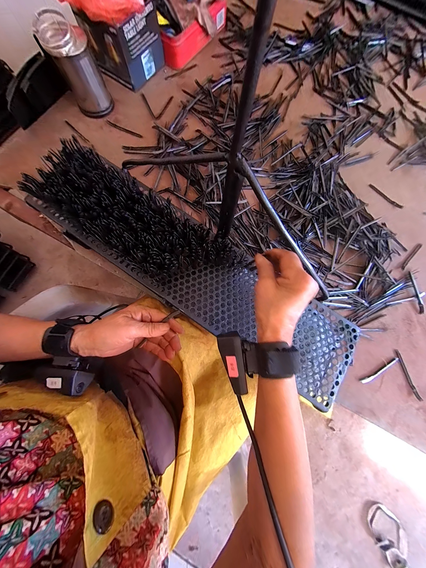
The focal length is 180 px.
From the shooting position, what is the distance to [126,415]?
0.274 m

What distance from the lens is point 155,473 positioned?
0.906 ft

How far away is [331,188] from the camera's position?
1.400 feet

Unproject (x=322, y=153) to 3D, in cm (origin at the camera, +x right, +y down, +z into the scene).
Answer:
(27.5, -32.7, 45.5)

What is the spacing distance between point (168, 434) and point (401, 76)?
107.6 cm

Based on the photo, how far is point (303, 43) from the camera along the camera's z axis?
500mm

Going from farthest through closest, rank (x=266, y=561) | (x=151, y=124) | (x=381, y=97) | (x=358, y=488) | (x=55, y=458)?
(x=358, y=488) → (x=381, y=97) → (x=151, y=124) → (x=55, y=458) → (x=266, y=561)

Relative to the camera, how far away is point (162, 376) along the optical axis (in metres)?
0.365

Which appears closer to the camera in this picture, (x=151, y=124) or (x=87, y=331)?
(x=87, y=331)

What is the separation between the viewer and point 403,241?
434 millimetres

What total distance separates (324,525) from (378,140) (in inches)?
55.52

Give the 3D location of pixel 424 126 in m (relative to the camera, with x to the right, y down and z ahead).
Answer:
(0.574, -0.426, 0.490)

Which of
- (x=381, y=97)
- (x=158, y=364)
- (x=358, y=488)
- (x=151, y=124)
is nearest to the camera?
(x=158, y=364)

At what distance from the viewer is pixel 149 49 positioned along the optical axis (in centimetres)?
43.9

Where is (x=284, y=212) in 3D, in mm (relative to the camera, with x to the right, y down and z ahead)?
(162, -160, 411)

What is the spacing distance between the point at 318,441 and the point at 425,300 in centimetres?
79.6

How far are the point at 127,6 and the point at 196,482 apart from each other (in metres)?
0.924

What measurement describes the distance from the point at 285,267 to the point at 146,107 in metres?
0.556

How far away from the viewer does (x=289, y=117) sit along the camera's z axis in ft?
1.572

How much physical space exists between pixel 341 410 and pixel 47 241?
1649mm

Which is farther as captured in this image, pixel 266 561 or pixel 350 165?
pixel 350 165

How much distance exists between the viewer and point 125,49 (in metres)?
0.399

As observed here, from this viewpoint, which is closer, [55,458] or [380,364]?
[55,458]
